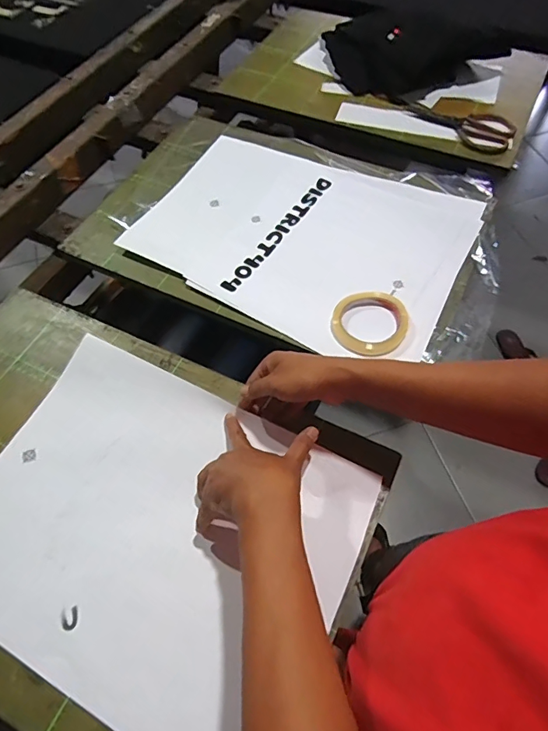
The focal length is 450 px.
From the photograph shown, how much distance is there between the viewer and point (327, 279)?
0.667 metres

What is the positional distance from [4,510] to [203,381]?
263 millimetres

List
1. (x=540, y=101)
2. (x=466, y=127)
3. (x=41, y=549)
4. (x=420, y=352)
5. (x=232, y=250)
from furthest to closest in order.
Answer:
1. (x=540, y=101)
2. (x=466, y=127)
3. (x=232, y=250)
4. (x=420, y=352)
5. (x=41, y=549)

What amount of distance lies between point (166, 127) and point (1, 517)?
0.731 metres

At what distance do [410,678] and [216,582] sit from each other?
22.8 cm

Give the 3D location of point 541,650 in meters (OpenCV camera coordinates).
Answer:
(0.136, 0.145, 0.231)

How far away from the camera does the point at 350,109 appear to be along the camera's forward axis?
2.857ft

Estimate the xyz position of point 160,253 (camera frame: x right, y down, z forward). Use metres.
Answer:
(-0.170, -0.167, 0.681)

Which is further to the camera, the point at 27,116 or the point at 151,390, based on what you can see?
the point at 27,116

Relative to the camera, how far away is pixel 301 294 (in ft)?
2.131

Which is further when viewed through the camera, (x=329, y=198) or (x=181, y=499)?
(x=329, y=198)

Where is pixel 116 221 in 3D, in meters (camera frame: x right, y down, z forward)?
(-0.253, -0.231, 0.729)

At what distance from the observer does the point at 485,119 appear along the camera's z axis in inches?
32.62

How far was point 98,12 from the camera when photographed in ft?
3.633

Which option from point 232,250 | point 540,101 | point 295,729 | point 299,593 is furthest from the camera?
point 540,101

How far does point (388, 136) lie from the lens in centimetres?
84.3

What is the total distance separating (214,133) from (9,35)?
0.663 m

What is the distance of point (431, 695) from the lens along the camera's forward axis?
0.885ft

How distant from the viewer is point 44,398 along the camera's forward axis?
55.4cm

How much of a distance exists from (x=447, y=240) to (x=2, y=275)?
5.131 feet

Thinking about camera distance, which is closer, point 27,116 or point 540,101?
point 27,116

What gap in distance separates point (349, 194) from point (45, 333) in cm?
51.1

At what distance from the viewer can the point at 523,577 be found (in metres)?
0.278
